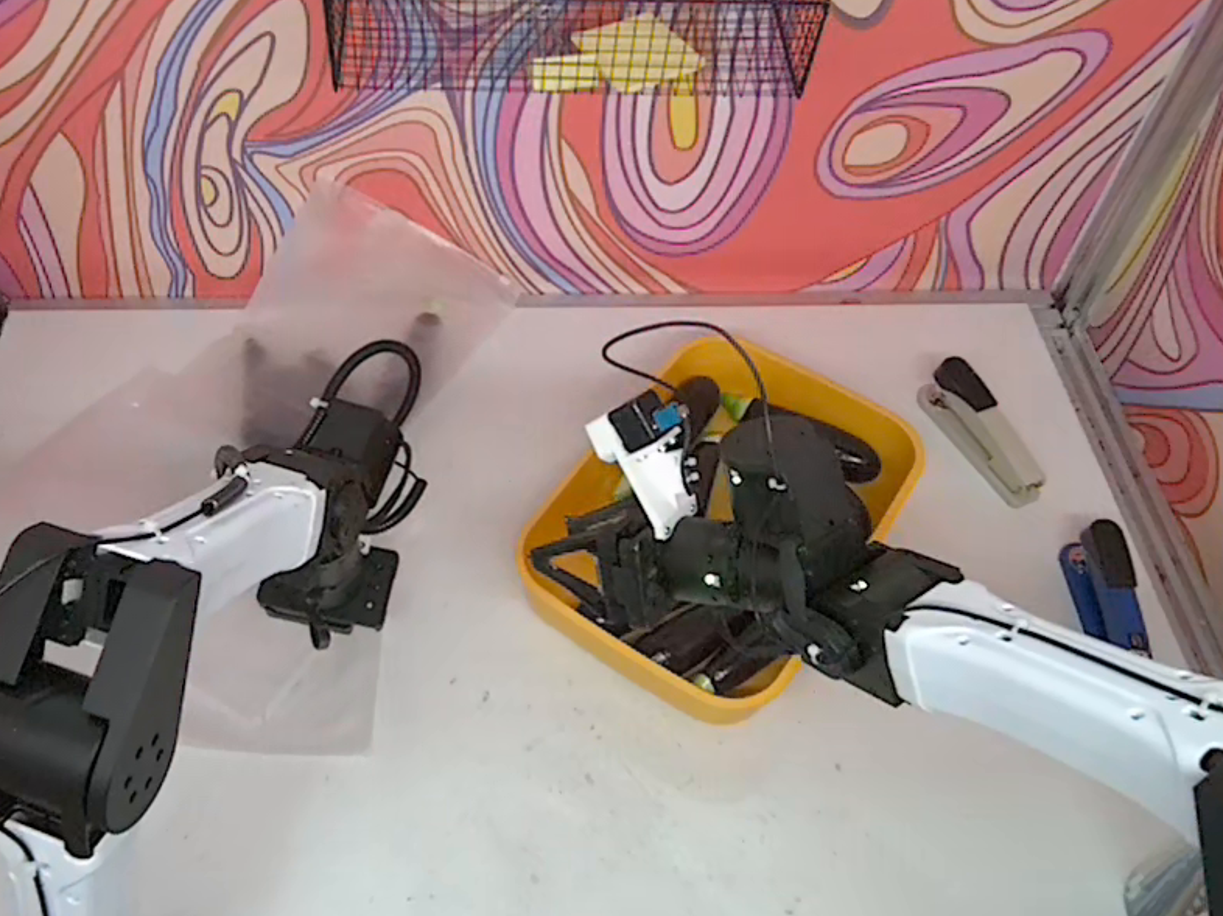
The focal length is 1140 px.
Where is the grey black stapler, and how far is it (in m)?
(954, 402), 1.097 m
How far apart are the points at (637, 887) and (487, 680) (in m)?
0.199
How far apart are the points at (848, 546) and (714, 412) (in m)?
0.434
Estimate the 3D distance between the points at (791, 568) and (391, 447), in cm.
31.8
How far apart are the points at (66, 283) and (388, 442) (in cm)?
57.4
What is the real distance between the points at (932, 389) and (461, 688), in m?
0.551
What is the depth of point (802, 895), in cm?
83.9
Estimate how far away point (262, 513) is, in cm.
65.4
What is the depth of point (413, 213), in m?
1.178
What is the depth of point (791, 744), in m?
0.912
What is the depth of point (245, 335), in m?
1.178
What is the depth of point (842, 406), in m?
1.062
